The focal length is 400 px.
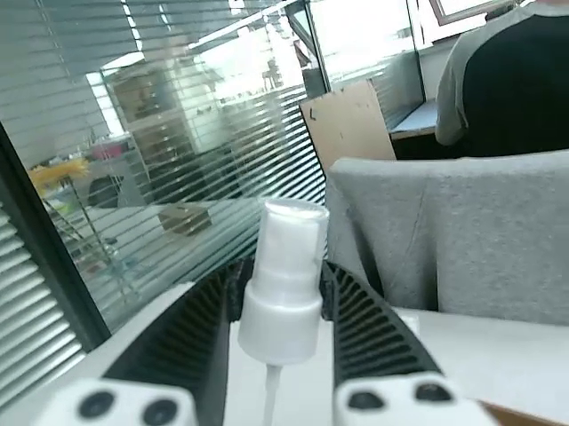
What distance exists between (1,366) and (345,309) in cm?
69.3

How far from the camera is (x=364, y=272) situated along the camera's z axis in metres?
0.599

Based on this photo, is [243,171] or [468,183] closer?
[468,183]

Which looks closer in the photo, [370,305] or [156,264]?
[370,305]

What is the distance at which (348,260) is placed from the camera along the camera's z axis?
60.6cm

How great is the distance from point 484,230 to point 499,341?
0.414 feet

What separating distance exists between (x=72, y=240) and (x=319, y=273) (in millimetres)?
688

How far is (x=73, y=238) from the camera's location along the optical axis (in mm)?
696

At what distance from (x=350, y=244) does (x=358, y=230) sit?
1.15 inches

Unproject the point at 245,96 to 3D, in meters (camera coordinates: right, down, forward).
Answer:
(-0.120, -0.302, 1.031)

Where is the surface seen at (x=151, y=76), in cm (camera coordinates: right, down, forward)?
(-28.8, -28.0, 82.4)

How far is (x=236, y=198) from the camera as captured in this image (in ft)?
3.245

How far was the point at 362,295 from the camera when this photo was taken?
110mm

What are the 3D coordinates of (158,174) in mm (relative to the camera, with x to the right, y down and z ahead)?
(-276, -80, 828)

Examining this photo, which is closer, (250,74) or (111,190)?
(111,190)

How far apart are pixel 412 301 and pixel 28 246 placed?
23.20 inches

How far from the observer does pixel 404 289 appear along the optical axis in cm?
55.2

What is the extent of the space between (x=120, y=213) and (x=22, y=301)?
21.6 centimetres

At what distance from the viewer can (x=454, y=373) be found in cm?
42.7

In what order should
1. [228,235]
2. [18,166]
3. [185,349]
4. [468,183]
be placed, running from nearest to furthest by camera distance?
[185,349] → [468,183] → [18,166] → [228,235]

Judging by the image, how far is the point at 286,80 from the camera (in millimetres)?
1166

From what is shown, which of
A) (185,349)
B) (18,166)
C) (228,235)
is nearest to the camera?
(185,349)

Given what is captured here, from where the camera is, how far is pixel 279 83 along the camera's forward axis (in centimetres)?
113.9
